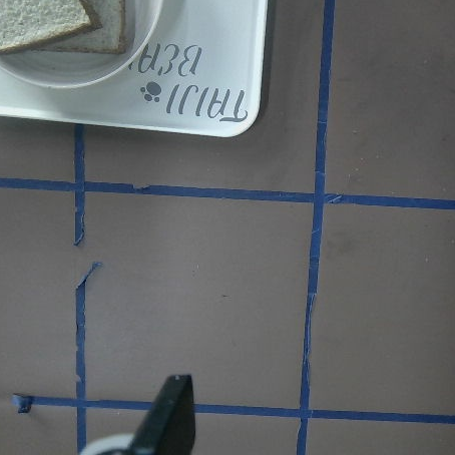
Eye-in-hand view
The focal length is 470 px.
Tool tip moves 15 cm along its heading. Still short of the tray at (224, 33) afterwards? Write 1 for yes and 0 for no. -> 1
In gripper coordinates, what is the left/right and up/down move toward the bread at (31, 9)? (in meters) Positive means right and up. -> [-0.256, 0.215]
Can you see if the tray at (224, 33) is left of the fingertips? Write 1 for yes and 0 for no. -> 1
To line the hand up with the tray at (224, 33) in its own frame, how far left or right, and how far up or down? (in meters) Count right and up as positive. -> [-0.084, 0.201]
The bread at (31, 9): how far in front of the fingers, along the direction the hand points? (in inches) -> 11.4
